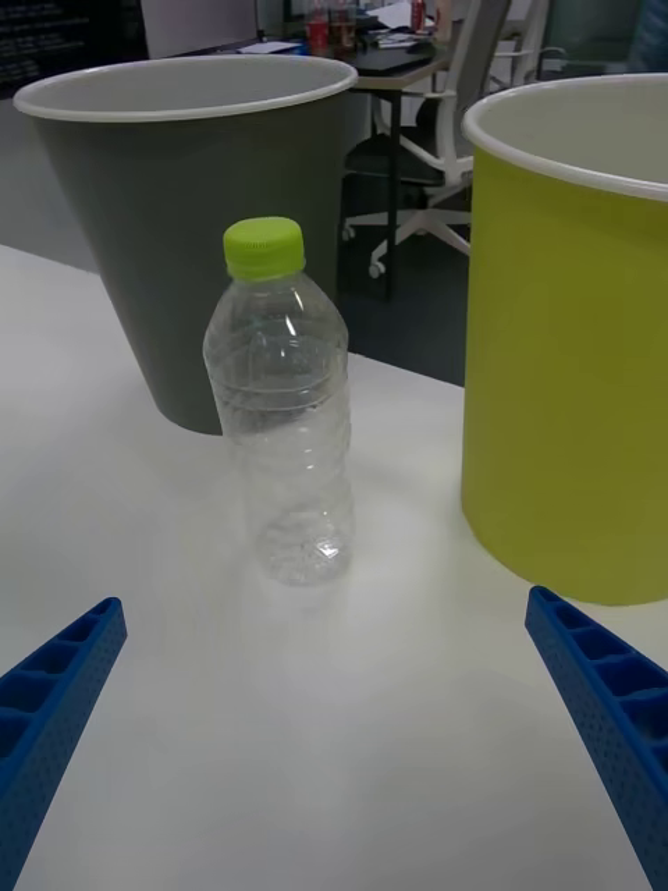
**Question:** Quick check: width of the bottle? Use mm. Number only.
**Answer:** 62

**Question:** Please tell me whether the gray bin @ 180,209 or the green bin @ 569,362 is farther from the camera.
**Answer:** gray bin

**Question:** How far does the camera sit from the bottle? Use mm. Number only.
**Answer:** 241

